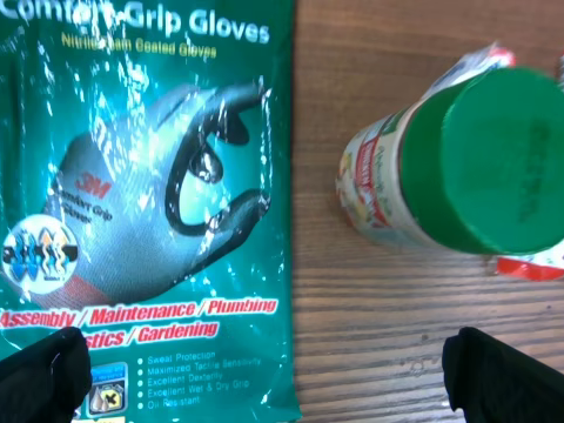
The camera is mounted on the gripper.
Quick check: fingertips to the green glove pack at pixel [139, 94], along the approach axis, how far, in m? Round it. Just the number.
0.10
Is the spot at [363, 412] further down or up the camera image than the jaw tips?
down
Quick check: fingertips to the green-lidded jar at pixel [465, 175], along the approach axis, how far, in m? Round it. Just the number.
0.05
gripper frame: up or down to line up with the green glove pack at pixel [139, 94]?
up
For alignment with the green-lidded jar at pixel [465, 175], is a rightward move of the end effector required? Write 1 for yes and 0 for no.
1
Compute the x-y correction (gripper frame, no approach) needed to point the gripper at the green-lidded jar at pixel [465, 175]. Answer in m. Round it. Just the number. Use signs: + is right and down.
0.06, -0.03
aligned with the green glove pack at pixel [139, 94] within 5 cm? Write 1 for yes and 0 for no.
0
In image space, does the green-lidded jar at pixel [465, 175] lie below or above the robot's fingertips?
above
